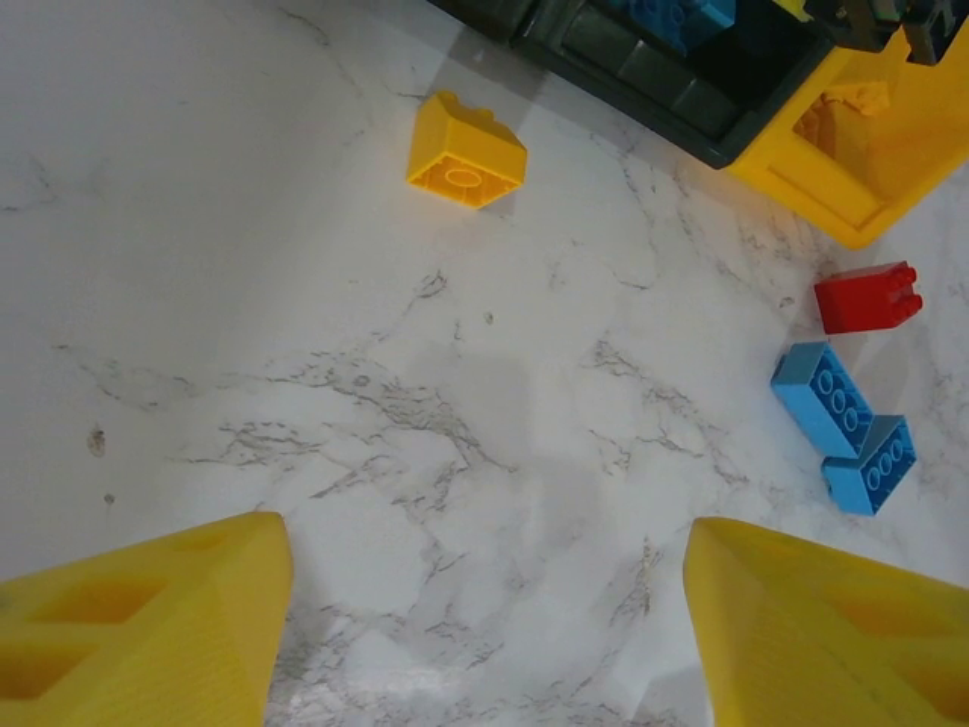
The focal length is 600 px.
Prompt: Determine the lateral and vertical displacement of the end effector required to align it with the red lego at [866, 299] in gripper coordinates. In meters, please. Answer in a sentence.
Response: The sideways and vertical offset from the gripper's axis to the red lego at [866, 299] is 0.212 m right and 0.060 m down.

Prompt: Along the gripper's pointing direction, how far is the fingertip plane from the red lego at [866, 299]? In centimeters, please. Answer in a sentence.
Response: The along-axis distance from the fingertips to the red lego at [866, 299] works out to 24.2 cm.

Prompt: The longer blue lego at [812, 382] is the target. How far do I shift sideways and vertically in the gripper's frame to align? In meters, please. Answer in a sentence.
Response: To center the longer blue lego at [812, 382] on the tool axis, the gripper moves 0.170 m right and 0.091 m down.

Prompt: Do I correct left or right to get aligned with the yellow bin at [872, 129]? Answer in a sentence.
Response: To grasp the yellow bin at [872, 129], the jaws have to slide right.

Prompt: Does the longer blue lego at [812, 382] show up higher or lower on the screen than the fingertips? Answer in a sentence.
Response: In the picture, the longer blue lego at [812, 382] appears higher than the fingertips.

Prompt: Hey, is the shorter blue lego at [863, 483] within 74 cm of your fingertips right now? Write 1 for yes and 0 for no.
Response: 1

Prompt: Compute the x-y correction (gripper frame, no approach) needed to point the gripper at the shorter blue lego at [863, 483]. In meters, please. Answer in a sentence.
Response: The sideways and vertical offset from the gripper's axis to the shorter blue lego at [863, 483] is 0.207 m right and 0.147 m down.

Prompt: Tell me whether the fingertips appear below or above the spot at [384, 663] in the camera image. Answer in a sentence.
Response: In the camera image, the fingertips are above the spot at [384, 663].

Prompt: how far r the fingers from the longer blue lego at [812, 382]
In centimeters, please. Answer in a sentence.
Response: The gap from the gripper tips to the longer blue lego at [812, 382] is around 27.9 cm.

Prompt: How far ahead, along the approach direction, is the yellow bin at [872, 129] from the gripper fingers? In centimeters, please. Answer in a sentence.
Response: The axial distance from the jaws to the yellow bin at [872, 129] is 28.0 cm.

